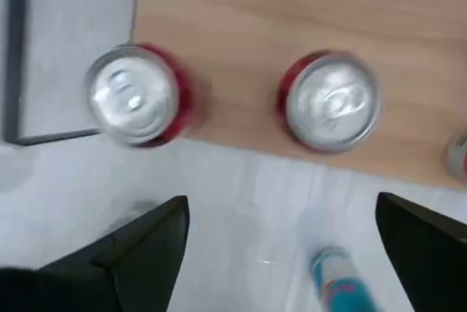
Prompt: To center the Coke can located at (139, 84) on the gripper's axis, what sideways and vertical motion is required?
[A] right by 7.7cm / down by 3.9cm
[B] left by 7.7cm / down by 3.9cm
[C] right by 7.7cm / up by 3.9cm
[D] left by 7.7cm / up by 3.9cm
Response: D

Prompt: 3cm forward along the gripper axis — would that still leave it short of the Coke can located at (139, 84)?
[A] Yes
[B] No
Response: A

